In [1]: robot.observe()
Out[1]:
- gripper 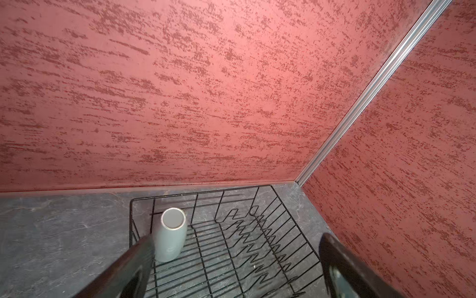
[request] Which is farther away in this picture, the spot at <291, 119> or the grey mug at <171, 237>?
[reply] The spot at <291, 119>.
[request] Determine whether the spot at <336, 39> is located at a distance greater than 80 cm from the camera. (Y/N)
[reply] N.
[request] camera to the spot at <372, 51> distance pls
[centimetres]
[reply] About 58.0 cm.
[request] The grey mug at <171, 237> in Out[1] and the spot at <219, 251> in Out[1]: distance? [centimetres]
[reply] About 18.0 cm.
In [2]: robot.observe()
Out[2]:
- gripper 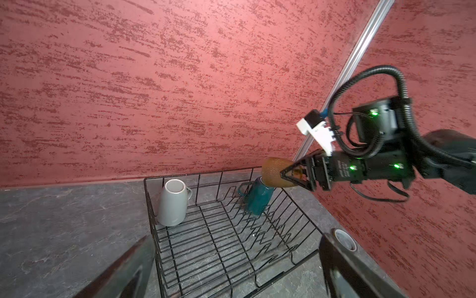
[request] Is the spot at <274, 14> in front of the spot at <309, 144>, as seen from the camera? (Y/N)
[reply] Y.
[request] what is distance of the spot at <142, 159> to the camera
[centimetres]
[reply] About 58.0 cm.
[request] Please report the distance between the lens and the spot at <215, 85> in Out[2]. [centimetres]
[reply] About 54.3 cm.
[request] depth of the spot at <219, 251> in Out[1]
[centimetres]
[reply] About 47.9 cm.
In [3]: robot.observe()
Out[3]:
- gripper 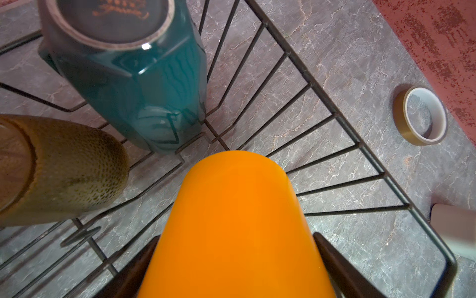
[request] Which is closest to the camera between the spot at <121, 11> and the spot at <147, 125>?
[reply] The spot at <121, 11>.
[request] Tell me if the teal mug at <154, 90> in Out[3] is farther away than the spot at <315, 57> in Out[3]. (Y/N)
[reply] N.
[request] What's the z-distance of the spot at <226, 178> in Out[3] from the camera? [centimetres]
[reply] About 8.1 cm.
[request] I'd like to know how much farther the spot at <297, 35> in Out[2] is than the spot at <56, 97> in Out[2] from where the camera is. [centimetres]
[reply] About 17.8 cm.
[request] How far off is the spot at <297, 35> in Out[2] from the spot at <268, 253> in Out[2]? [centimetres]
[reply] About 67.7 cm.
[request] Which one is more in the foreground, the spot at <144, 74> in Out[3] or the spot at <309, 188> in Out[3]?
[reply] The spot at <144, 74> in Out[3].
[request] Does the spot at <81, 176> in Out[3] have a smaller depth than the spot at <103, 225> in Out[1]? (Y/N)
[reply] Y.
